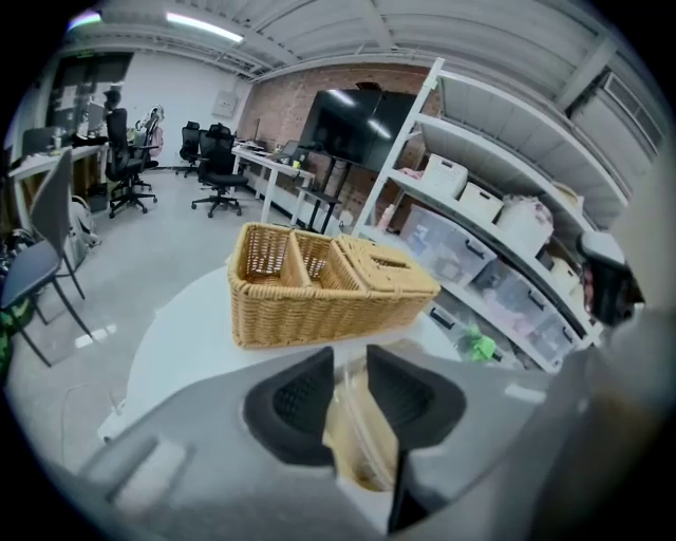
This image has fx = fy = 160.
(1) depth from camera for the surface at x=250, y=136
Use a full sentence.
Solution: The estimated depth of the surface at x=250, y=136 from the camera is 7.8 feet.
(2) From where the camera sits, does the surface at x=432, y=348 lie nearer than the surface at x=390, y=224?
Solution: Yes.
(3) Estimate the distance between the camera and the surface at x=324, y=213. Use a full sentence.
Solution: The surface at x=324, y=213 appears at a camera distance of 6.4 feet.
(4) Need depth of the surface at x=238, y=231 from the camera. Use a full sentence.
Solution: In camera coordinates, the surface at x=238, y=231 has a depth of 4.7 feet.
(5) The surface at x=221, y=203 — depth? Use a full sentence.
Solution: The image puts the surface at x=221, y=203 at a depth of 5.8 feet.
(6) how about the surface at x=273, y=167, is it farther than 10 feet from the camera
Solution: No.
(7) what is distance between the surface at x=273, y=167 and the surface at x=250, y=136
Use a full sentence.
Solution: The surface at x=273, y=167 and the surface at x=250, y=136 are 7.3 feet apart.
